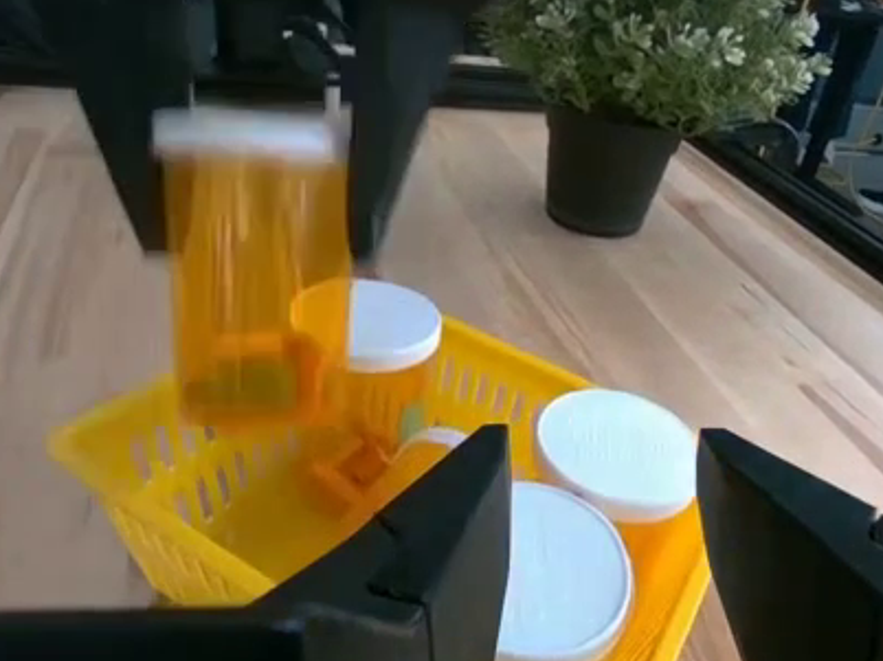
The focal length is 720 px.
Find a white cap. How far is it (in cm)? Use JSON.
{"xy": [569, 563], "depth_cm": 15.3}
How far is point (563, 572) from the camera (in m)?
0.15
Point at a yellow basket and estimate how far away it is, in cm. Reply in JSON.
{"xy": [214, 514], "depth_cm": 20.9}
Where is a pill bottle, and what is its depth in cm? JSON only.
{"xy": [253, 163], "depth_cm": 14.6}
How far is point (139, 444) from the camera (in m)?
0.18
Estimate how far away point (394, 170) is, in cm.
15.7
